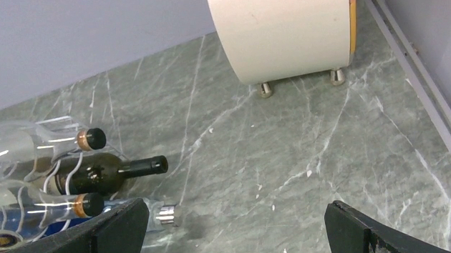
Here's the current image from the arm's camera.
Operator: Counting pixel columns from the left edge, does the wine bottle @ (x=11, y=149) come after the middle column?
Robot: no
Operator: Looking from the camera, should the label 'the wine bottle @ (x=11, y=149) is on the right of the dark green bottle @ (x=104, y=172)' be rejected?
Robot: yes
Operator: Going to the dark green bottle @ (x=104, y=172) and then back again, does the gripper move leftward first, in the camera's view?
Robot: yes
